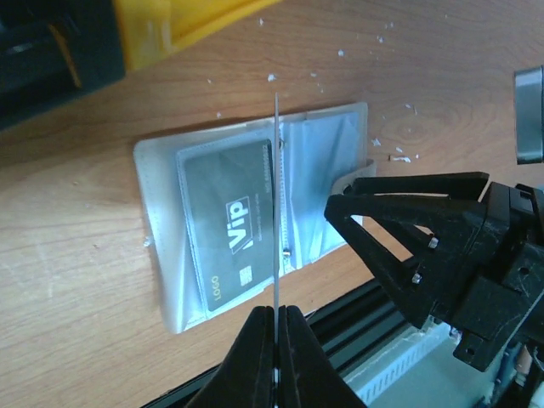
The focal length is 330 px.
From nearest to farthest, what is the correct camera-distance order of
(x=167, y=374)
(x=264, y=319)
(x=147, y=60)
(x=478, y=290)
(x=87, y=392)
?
1. (x=264, y=319)
2. (x=147, y=60)
3. (x=478, y=290)
4. (x=87, y=392)
5. (x=167, y=374)

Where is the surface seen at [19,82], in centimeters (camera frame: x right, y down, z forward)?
(-6.6, -3.3, 8.7)

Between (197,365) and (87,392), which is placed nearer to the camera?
(87,392)

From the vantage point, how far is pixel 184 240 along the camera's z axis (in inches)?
6.68

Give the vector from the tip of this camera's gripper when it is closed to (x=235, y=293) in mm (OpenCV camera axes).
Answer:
(-21, 16, 96)

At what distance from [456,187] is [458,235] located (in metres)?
0.07

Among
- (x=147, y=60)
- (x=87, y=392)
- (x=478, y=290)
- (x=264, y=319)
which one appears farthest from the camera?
(x=87, y=392)

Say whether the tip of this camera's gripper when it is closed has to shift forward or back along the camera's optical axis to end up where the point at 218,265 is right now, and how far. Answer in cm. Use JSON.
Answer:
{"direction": "forward", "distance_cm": 8.2}

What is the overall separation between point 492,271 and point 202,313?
5.57 inches

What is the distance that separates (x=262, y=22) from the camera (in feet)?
0.56

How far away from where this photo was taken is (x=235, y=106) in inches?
6.79

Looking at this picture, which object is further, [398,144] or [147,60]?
[398,144]

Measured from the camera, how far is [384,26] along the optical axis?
0.743 ft

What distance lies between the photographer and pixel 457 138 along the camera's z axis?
13.24 inches

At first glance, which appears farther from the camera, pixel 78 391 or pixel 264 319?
pixel 78 391

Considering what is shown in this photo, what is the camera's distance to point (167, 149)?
154 mm

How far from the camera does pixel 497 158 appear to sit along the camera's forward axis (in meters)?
0.42

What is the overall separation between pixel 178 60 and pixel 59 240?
9.4 centimetres

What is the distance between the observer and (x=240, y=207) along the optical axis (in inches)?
6.98

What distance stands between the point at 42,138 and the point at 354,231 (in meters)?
0.15

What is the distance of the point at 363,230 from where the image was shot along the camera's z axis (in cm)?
18.9

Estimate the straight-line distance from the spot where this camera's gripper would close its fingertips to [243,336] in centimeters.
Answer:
2.3

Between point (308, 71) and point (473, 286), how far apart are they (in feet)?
0.47

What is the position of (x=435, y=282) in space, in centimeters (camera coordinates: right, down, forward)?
(7.8, 3.6, 15.4)

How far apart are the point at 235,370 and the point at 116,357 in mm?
137

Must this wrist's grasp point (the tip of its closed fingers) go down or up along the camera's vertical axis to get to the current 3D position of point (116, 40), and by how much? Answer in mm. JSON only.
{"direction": "up", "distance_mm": 81}

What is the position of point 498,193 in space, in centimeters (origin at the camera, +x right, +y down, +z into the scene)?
(11.7, -0.6, 16.7)
